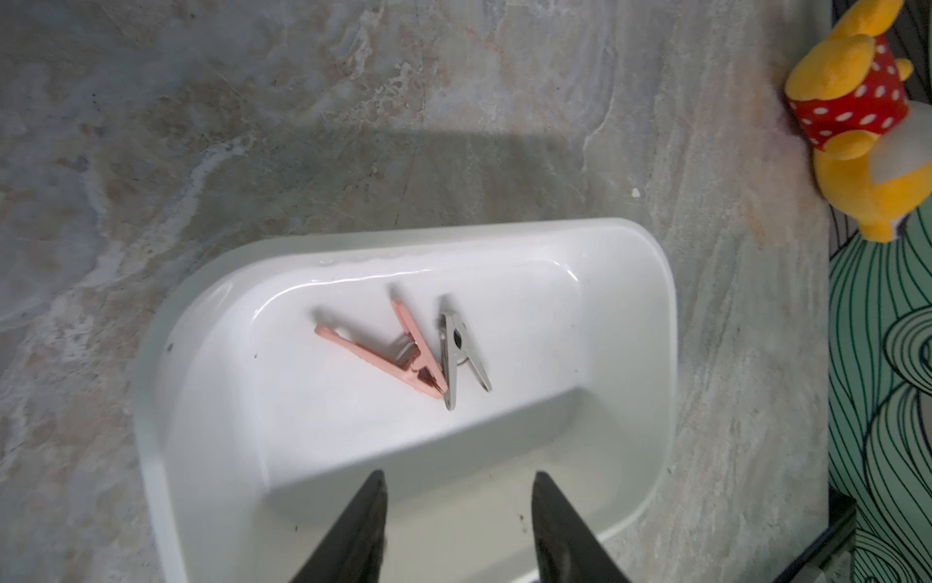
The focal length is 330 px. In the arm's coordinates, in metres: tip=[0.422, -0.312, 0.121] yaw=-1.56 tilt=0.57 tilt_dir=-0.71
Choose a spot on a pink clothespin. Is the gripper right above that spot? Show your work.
Pink clothespin: at (405, 375)
Where the gripper would land: (390, 380)
Offset right in the image ≈ 0.007 m
Offset up in the image ≈ 0.005 m
Image right, in the arm's axes = (cos(yaw), sin(yaw)) = (cos(-1.56), sin(-1.56)) = (0.011, -1.000)
Image up, in the arm's axes = (-sin(yaw), cos(yaw)) = (1.000, 0.011)
Move = offset right × image right + offset up × image up = 0.007 × (0.011, -1.000) + 0.005 × (1.000, 0.011) = (0.005, -0.007) m
New position = tip + move = (0.422, -0.312) + (0.005, -0.007) = (0.427, -0.319) m
Length of the move = √(0.005² + (-0.007)²) = 0.009 m
Lined up (within 0.02 m)? 0.009 < 0.02, so yes
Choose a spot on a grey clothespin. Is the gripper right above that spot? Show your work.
Grey clothespin: at (461, 353)
Where the gripper would land: (390, 380)
Offset right in the image ≈ 0.043 m
Offset up in the image ≈ 0.013 m
Image right, in the arm's axes = (cos(yaw), sin(yaw)) = (cos(-1.56), sin(-1.56)) = (0.011, -1.000)
Image up, in the arm's axes = (-sin(yaw), cos(yaw)) = (1.000, 0.011)
Move = offset right × image right + offset up × image up = 0.043 × (0.011, -1.000) + 0.013 × (1.000, 0.011) = (0.013, -0.043) m
New position = tip + move = (0.422, -0.312) + (0.013, -0.043) = (0.435, -0.355) m
Length of the move = √(0.013² + (-0.043)²) = 0.045 m
Lined up (within 0.02 m)? 0.045 ≥ 0.02, so no
